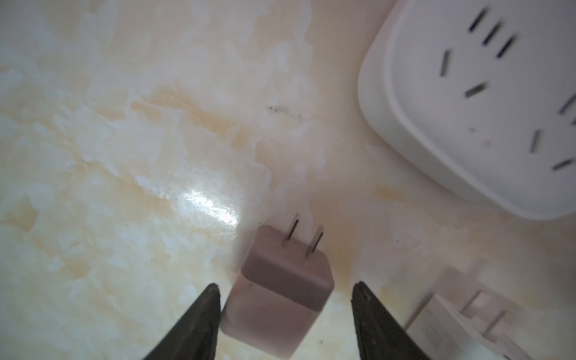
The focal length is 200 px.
- In the end effector frame, what up/down move lines me up with the white power strip at pixel x=467, y=109?
[A] 77 millimeters down
[B] 77 millimeters up
- B
- alignment move for the white adapter at pixel x=461, y=327?
[A] 83 millimeters left, 12 millimeters down
[B] 83 millimeters right, 12 millimeters down
- B
- For a straight-on approach to the plug at pixel x=280, y=289, what lateral and vertical repositioning does the gripper need first? Answer in millimetres.
- 1 millimeter left, 10 millimeters up
